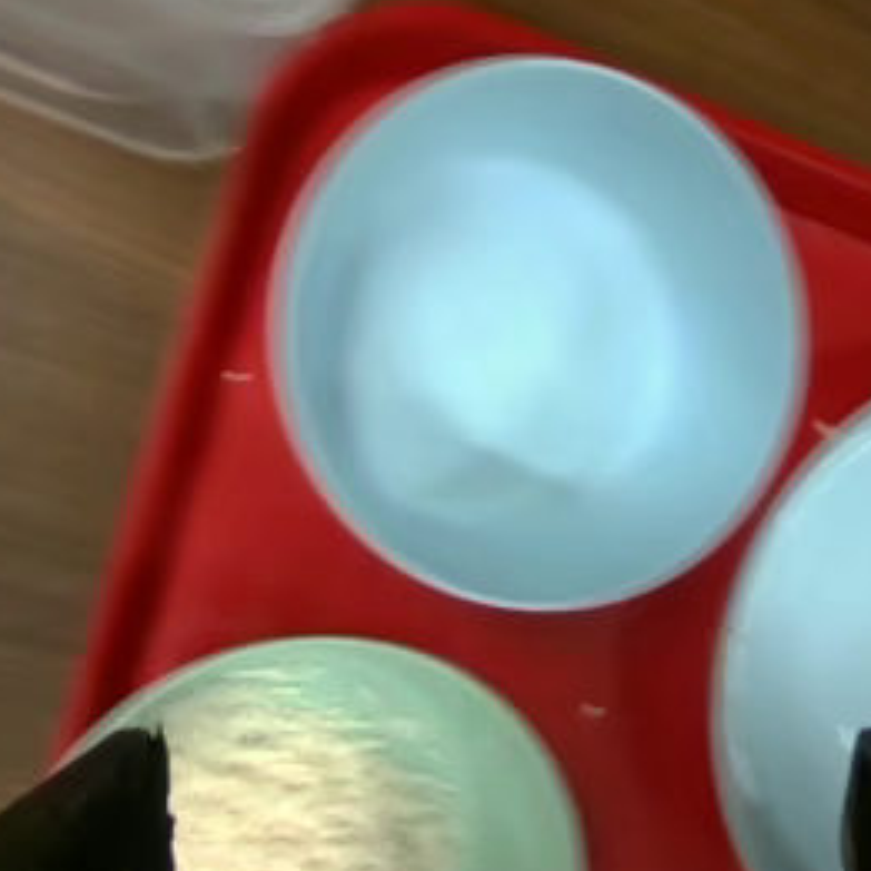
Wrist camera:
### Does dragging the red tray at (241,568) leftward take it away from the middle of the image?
yes

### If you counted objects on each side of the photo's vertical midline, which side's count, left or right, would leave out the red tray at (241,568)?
right

